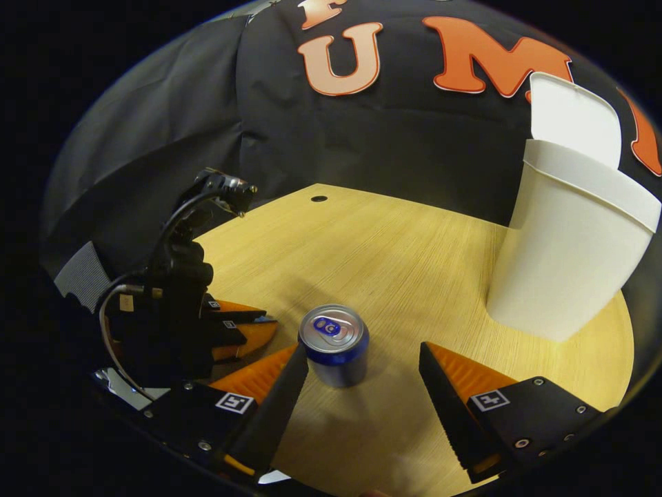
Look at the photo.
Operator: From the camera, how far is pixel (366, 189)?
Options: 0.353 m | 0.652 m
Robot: 0.652 m
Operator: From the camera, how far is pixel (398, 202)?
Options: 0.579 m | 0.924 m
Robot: 0.579 m
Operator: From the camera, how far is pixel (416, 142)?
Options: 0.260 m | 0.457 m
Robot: 0.457 m
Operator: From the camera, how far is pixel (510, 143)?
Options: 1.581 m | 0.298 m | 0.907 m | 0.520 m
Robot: 0.298 m
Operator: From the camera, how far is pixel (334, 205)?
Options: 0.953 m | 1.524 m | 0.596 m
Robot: 0.596 m
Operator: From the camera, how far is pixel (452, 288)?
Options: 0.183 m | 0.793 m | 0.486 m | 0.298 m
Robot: 0.298 m
